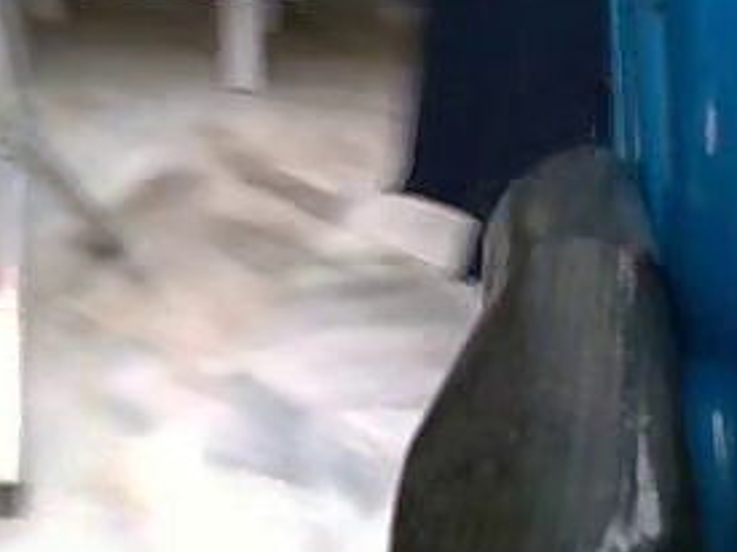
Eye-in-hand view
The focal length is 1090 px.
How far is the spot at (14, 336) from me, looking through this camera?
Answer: 1.128 m.
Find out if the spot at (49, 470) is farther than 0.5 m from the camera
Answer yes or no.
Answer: Yes.
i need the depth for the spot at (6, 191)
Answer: 1.124 m.
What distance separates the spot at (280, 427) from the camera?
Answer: 1.225 m.
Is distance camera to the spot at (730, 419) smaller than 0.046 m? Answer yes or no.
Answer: No.
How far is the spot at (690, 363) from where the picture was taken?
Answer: 0.070 m.
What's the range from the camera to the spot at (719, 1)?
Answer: 0.066 m.
